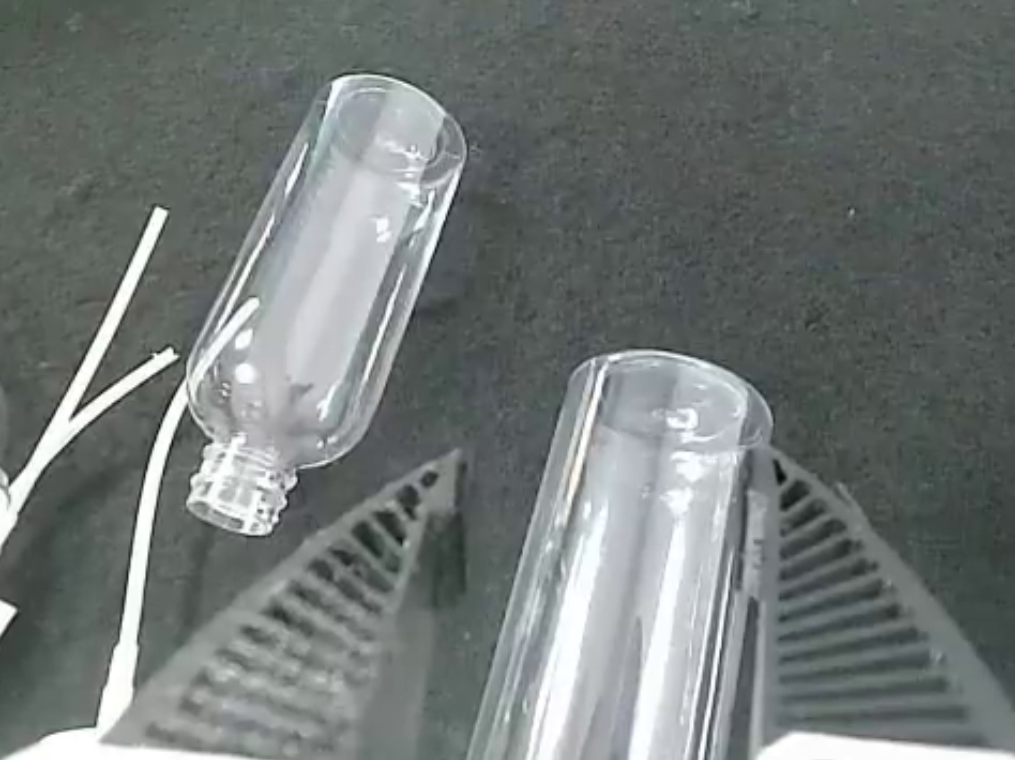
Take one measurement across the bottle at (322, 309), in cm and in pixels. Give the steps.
Physical size: about 4.0 cm
Endpoints: (234, 268), (397, 345)
Size in pixels = sqrt((397 - 234)^2 + (345 - 268)^2) = 180 px
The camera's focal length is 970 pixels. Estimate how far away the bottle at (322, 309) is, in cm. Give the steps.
Distance from the camera = focal length * physical size / size in pixels = 970 * 4.0 / 180 = 21.6 cm
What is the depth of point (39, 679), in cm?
19.9
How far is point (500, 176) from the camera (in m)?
0.25
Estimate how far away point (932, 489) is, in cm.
19.4
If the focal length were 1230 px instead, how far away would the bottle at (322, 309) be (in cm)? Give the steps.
Distance from the camera = focal length * physical size / size in pixels = 1230 * 4.0 / 180 = 27.3 cm
